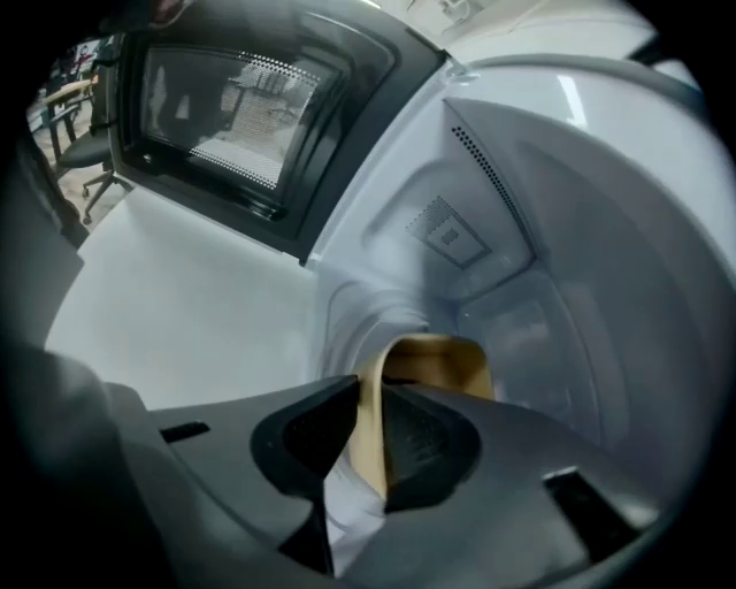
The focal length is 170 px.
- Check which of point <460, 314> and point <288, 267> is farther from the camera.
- Out of point <460, 314> and point <288, 267>, the one further from the camera is point <460, 314>.
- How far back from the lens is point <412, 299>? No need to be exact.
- Measured from the camera, point <412, 299> is 251 mm away.
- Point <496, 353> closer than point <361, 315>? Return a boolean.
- False
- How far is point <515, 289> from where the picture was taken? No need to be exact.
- The range from the camera to point <515, 289> is 241 mm.
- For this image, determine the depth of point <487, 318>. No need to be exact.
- Point <487, 318> sits 275 mm from the camera.
